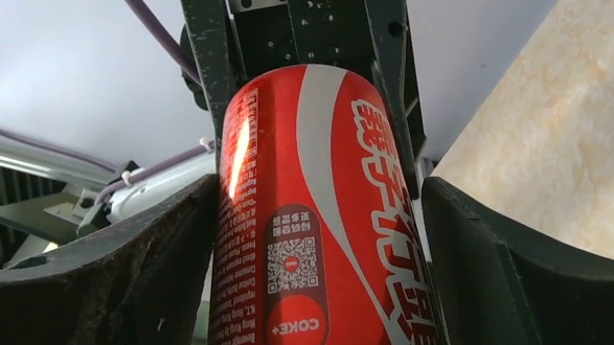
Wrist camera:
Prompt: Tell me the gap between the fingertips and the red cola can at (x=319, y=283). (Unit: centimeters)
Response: Distance is 5.9 centimetres.

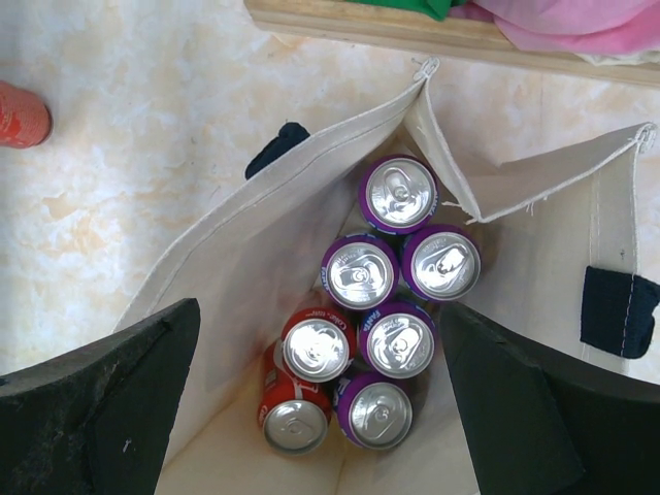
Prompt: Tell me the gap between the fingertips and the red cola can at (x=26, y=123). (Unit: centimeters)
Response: Distance is 43.1 centimetres.

